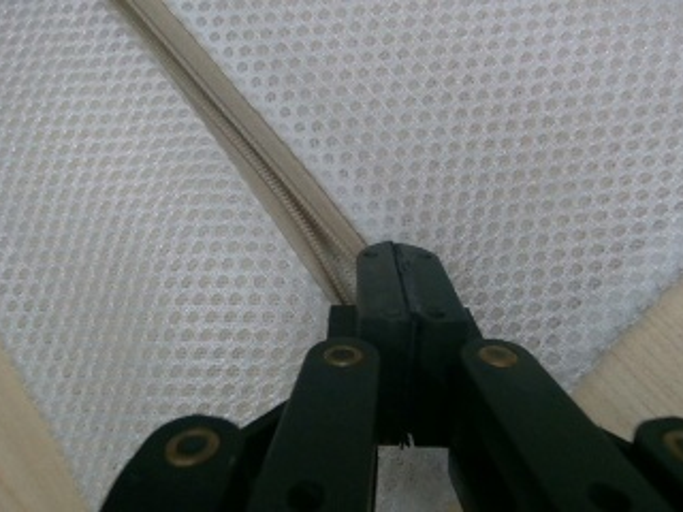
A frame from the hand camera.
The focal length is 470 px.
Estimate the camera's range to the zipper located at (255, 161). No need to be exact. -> 12 centimeters
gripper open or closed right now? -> It's closed, with the fingertips together.
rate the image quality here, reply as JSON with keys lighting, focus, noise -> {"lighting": "even, no harsh shadows", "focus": "slightly soft", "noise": "some grain"}
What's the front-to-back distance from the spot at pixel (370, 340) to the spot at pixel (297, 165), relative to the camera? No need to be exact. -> 4 centimeters
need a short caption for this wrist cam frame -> Black gripper over a zippered white mesh bag
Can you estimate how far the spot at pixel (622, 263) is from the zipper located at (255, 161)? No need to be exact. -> 9 centimeters
